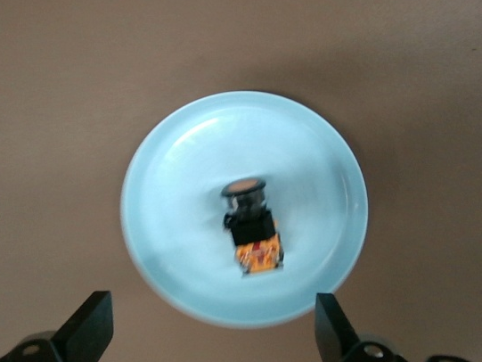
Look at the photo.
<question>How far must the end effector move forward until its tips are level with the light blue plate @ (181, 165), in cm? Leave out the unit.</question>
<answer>10.6</answer>
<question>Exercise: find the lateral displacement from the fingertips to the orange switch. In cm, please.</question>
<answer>2.3 to the right</answer>
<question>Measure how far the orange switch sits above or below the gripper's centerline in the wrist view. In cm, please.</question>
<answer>2.3 up</answer>
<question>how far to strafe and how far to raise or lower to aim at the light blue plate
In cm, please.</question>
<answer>3.1 to the left, 6.5 up</answer>
